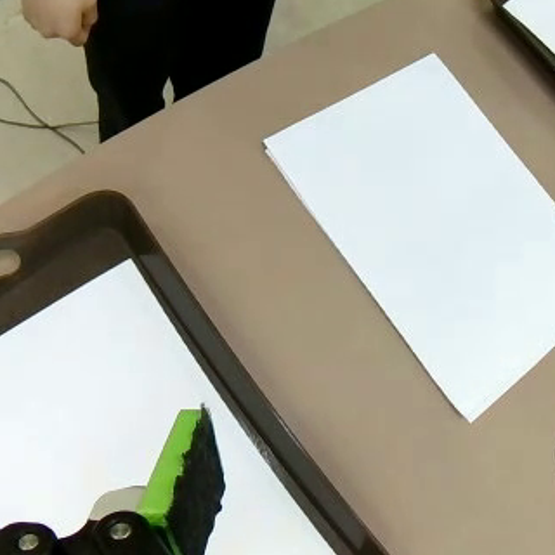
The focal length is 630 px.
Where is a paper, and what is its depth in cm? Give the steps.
Location: (448, 229)
Endpoints: (345, 98), (543, 355)
Size in pixels = √((543 - 345)² + (355 - 98)²) = 324 px
True size ≈ 30.2 cm
Depth = focal length × true size / size in pixels = 630 × 30.2 / 324 = 58.7 cm
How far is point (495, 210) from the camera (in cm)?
58.2
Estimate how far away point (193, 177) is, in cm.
52.8
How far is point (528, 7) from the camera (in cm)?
68.2
